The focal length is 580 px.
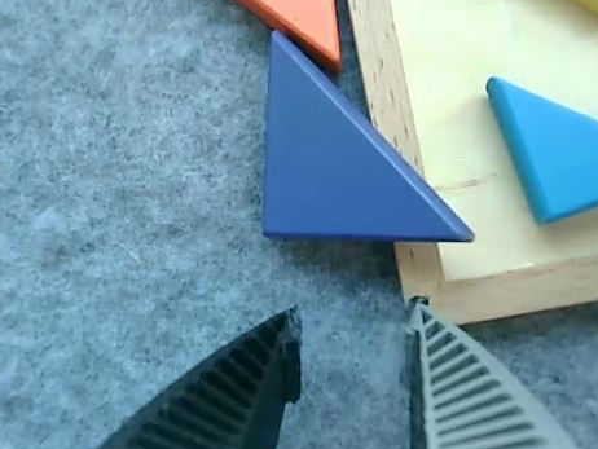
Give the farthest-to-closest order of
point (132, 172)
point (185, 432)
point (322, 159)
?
point (132, 172) > point (322, 159) > point (185, 432)

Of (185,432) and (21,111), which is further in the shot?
(21,111)

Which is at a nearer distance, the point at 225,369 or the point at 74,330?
the point at 225,369

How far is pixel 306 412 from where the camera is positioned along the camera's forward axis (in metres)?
0.133

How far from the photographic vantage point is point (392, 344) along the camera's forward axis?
0.132m

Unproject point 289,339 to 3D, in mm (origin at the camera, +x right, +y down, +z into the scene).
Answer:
(-2, 23, 115)

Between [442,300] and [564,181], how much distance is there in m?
0.036

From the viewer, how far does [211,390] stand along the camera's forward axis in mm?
100

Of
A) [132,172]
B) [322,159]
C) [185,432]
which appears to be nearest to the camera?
[185,432]

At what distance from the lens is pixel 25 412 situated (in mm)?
141

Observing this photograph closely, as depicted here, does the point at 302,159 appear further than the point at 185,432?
Yes

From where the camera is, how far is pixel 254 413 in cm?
9.6

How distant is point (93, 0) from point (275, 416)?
11.2cm

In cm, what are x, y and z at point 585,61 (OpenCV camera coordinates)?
(6.5, -3.7, 13.3)

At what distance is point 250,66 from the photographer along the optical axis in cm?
14.5

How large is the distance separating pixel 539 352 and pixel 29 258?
0.122 metres

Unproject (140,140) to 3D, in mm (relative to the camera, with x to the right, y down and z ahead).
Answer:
(-39, -21, 146)

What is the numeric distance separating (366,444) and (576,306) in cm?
5.6

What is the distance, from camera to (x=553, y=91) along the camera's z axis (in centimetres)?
13.3

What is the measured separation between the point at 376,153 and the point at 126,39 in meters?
0.074

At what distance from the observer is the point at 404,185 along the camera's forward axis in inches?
4.55

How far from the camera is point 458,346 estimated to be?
103 mm

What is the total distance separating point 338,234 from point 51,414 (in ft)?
0.267
